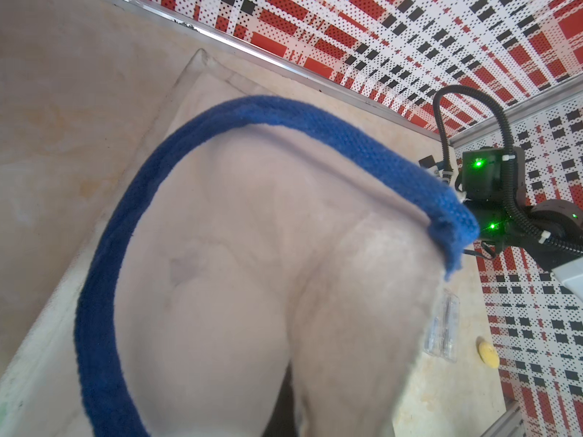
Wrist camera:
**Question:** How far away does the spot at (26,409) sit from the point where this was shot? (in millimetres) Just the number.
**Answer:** 230

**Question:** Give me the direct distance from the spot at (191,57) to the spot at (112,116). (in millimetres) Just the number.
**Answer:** 149

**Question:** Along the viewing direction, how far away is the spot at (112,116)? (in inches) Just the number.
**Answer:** 12.2

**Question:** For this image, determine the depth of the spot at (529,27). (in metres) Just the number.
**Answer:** 0.430

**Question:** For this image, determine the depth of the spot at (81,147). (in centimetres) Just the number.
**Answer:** 28.8

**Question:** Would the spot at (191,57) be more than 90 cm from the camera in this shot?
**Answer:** no

